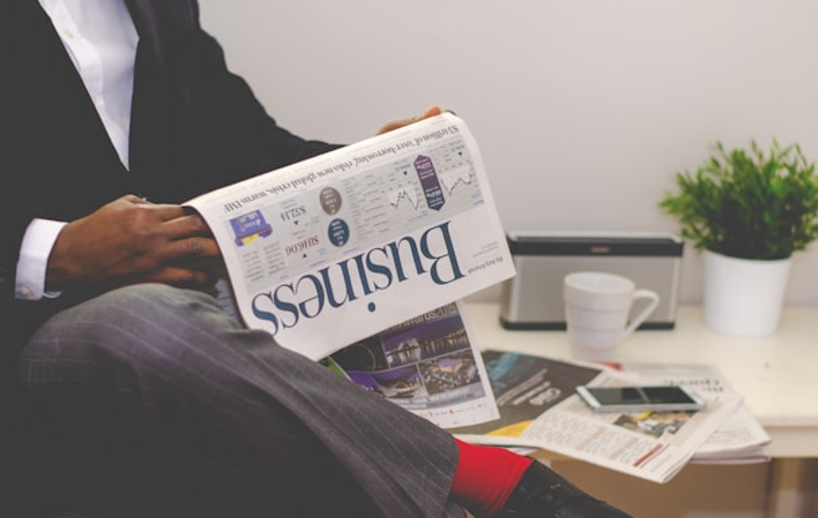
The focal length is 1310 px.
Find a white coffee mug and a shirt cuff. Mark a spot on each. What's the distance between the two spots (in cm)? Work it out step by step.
White coffee mug: pixel (602, 312), depth ~ 193.2 cm
Shirt cuff: pixel (35, 259), depth ~ 149.3 cm
Difference across the image ~ 71.5 cm
Depth difference = 193.2 - 149.3 = 43.9 cm
Straight-line distance = sqrt(difference across the image**2 + depth difference**2) = sqrt(71.5**2 + 43.9**2) = 83.9 cm
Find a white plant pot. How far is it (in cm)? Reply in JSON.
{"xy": [744, 294], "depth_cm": 206.2}
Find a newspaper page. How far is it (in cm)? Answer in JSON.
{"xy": [359, 235], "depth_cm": 159.5}
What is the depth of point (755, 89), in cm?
216.4
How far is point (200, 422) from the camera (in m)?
1.439
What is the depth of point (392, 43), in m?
2.078
